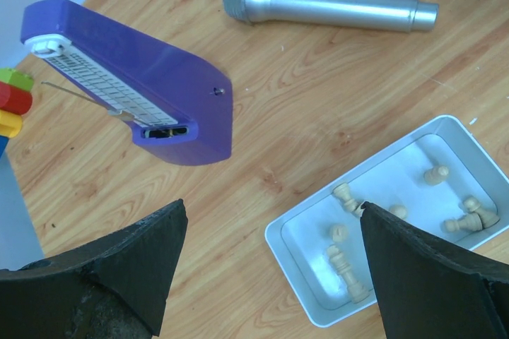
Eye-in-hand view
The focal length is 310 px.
1. From the tips of the fingers, how far is it to the white tray seen at (386, 181)? Measure in cm.
19.0 cm
2. gripper axis vs the purple metronome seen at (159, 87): inside 4 cm? (Y/N)
N
3. Is the silver microphone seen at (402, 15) leftward or rightward of the gripper?
right
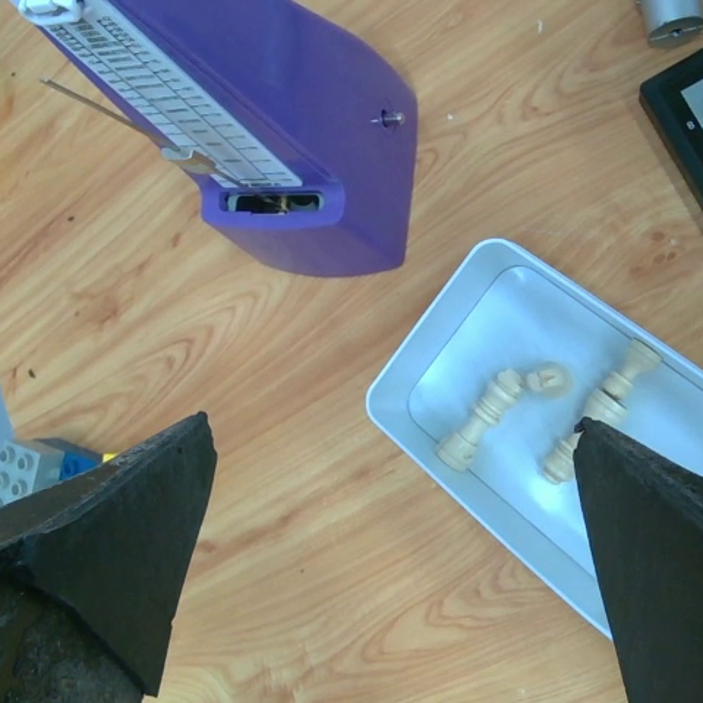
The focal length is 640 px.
4. From the tips of the fingers, how far is it to the purple metronome? Measure in cm.
15.3 cm
5. Is the white tray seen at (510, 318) leftward or rightward of the gripper?
right
